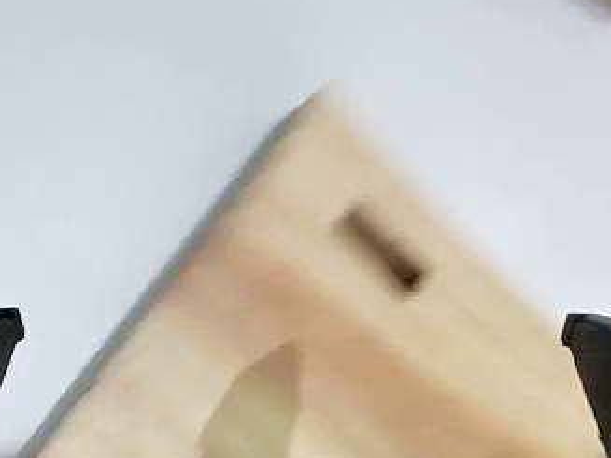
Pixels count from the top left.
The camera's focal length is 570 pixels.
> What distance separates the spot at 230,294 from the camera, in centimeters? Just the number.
16.5
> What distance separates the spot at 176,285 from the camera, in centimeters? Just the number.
15.9
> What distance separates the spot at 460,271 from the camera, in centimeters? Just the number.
20.0
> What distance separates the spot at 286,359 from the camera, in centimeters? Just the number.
16.9
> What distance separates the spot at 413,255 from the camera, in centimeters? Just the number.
19.4
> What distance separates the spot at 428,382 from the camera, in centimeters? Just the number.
18.7
